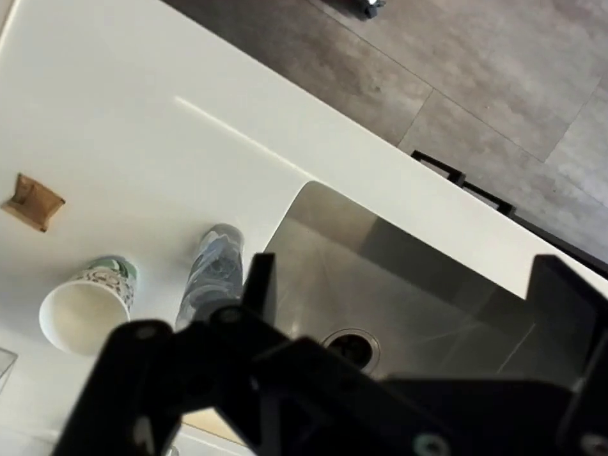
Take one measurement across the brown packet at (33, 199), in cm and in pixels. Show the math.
Real size ≈ 4.9 cm
Opposite edges: (21, 220), (43, 185)
Size in pixels = sqrt((43 - 21)^2 + (220 - 185)^2) = 41 px
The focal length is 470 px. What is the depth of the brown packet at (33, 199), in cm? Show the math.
Distance from the camera = focal length * real size / size in pixels = 470 * 4.9 / 41 = 56.2 cm
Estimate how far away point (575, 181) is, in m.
1.589
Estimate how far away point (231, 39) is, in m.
1.334
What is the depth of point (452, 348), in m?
0.910
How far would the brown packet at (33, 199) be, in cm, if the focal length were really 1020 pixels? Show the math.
Distance from the camera = focal length * real size / size in pixels = 1020 * 4.9 / 41 = 121.9 cm
